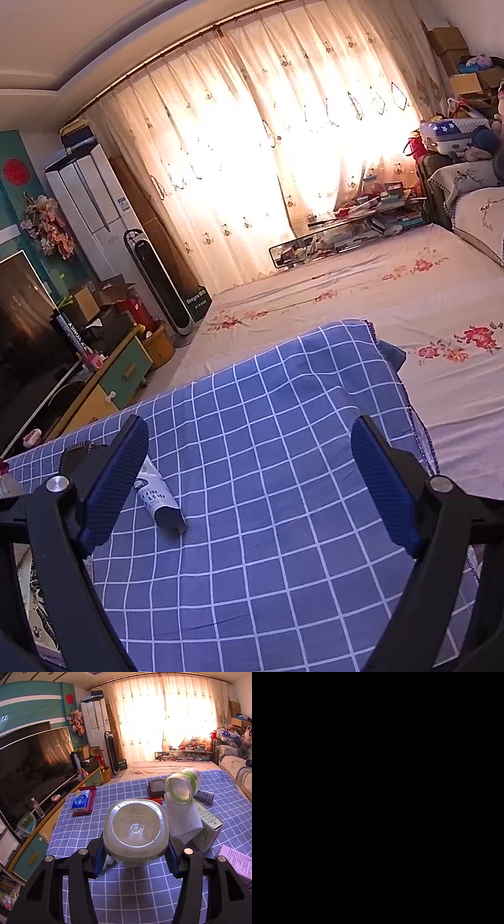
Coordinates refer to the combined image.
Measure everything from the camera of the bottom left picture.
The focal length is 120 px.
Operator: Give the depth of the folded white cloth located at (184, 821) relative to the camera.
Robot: The depth is 17.9 cm.
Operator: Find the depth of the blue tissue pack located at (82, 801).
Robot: Maybe 34.4 cm.
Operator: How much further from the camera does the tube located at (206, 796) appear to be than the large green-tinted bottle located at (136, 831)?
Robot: Around 18.9 cm, I think.
